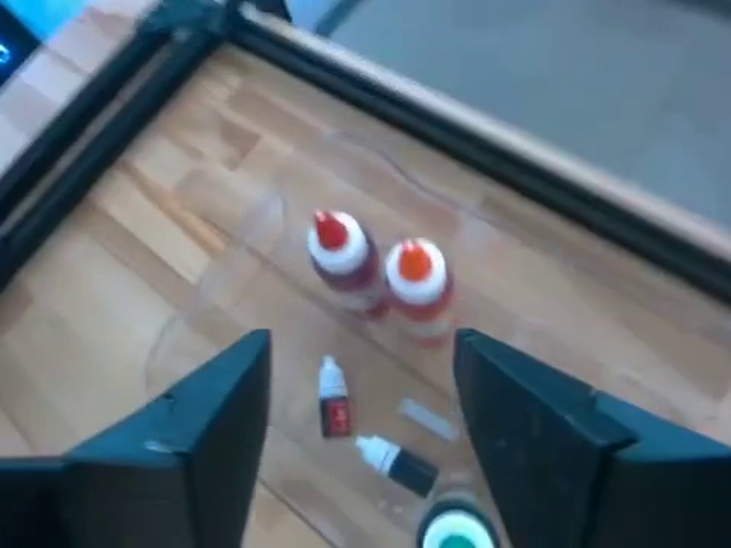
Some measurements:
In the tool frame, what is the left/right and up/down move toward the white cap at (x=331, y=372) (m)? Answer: Left: 0.009 m / down: 0.109 m.
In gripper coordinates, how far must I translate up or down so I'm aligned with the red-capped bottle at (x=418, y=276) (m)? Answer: Down: 0.024 m.
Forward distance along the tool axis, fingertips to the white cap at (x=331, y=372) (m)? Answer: About 0.170 m.
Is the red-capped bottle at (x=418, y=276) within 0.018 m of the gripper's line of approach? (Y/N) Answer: N.
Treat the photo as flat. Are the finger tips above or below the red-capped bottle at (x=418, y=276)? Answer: Below.
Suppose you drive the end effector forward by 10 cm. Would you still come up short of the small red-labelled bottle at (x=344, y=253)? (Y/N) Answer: Y.
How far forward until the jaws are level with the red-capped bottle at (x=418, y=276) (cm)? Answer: About 11.5 cm.
